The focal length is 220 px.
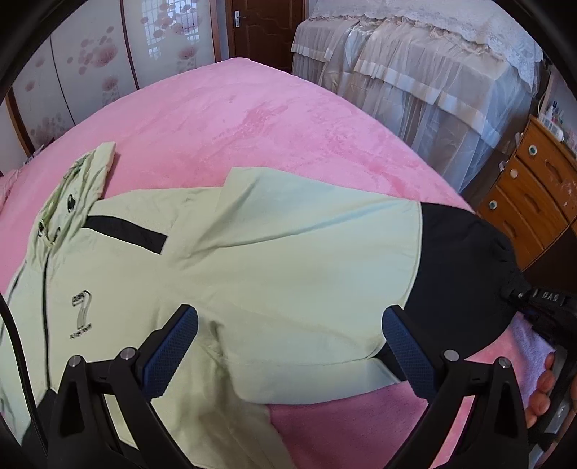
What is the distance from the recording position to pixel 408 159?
1.000 feet

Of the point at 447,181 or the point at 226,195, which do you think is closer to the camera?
the point at 226,195

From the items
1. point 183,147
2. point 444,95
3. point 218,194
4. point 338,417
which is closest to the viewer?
point 338,417

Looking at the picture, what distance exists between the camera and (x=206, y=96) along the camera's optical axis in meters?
0.492

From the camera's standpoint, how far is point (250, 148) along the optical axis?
31.0 centimetres

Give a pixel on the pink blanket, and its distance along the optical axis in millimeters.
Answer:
[252,119], 372 millimeters

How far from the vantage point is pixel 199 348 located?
0.475ft

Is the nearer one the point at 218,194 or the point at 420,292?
the point at 420,292

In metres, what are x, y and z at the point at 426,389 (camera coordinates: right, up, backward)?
(0.051, -0.053, -0.057)

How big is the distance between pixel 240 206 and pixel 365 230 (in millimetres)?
128

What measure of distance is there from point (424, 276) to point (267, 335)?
0.518 ft

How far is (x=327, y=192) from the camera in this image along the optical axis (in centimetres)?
24.0

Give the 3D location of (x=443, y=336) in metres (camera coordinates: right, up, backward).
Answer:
(0.141, -0.083, -0.152)

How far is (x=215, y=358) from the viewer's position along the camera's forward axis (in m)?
0.142

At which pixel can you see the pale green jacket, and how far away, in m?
(274, 253), 0.197 m

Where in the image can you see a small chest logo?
(81, 310)

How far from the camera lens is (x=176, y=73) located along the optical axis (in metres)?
1.257

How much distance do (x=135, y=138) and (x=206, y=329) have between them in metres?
0.497

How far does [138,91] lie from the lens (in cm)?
78.7

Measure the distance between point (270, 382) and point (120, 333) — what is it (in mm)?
146
